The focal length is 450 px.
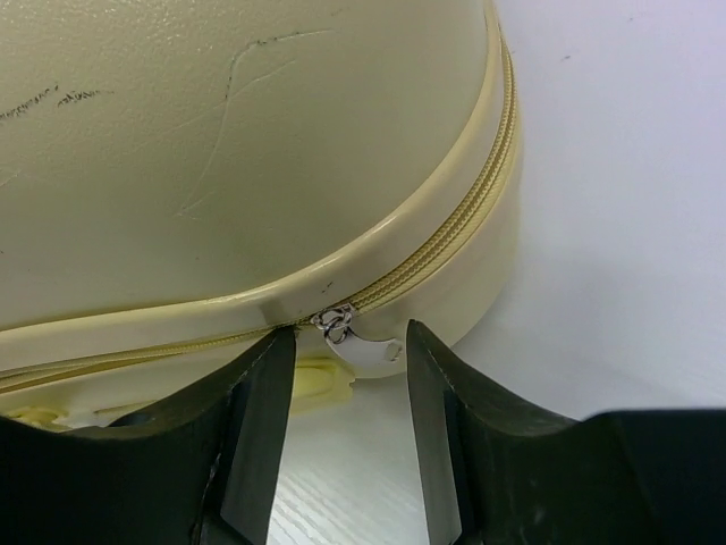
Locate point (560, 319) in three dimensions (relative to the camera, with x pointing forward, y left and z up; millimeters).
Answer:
(228, -98, -22)

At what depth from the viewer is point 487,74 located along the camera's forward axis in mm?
129

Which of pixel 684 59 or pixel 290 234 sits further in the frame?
pixel 684 59

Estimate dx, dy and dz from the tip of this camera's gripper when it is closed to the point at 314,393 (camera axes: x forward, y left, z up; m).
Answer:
(0.019, 0.014, -0.024)

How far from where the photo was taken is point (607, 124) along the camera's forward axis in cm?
27.6

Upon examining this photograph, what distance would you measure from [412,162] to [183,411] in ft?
0.268

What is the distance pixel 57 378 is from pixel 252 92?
10.9 centimetres

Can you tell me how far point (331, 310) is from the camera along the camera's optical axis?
0.136 meters

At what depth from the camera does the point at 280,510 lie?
0.232 metres

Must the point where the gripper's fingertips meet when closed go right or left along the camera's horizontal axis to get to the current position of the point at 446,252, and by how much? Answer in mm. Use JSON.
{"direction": "right", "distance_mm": 30}

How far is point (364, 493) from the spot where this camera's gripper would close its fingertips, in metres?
0.115

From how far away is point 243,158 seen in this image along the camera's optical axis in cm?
10.7

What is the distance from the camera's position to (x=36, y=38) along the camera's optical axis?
91mm

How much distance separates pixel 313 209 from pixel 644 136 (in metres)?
0.236

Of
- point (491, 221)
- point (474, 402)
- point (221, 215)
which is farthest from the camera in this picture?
point (491, 221)

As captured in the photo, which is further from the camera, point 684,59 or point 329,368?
point 684,59

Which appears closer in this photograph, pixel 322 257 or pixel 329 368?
pixel 322 257

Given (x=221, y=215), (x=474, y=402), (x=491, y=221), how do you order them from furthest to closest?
(x=491, y=221)
(x=221, y=215)
(x=474, y=402)

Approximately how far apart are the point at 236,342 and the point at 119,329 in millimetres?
32

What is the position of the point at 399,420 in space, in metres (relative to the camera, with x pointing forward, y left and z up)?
(0.234, -0.017, -0.075)

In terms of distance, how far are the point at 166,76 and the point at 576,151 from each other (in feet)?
0.816

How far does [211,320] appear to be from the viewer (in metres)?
0.126

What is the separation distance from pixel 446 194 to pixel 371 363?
0.064 metres

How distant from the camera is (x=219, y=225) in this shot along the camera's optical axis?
11.4 centimetres

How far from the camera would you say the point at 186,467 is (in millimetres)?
64

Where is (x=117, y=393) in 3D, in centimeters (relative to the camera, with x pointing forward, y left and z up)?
(15.1, 8.4, -4.0)

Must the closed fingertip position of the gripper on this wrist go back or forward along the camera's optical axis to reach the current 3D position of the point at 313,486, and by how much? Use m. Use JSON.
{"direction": "forward", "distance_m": 0.085}
